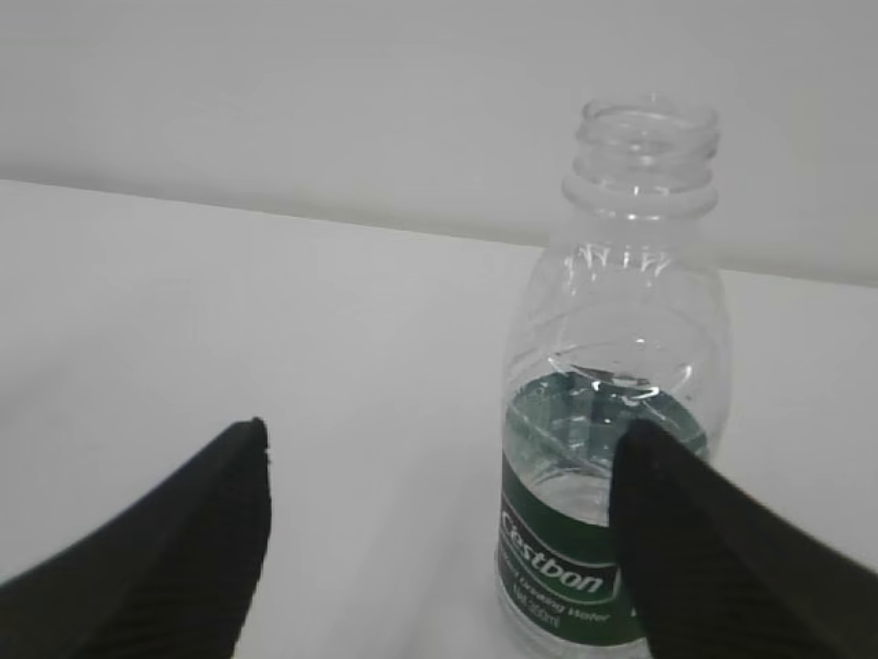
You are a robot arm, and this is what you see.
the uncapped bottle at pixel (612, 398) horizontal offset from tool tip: Right 44 mm.
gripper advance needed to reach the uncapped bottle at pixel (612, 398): 40 mm.
